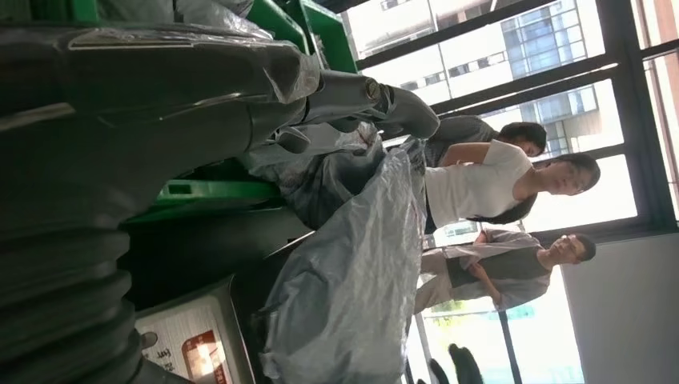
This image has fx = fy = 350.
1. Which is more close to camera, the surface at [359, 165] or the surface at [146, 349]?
I'd say the surface at [146, 349].
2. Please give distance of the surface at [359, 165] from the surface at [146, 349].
259 millimeters
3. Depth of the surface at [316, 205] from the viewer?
Depth: 381 millimeters.
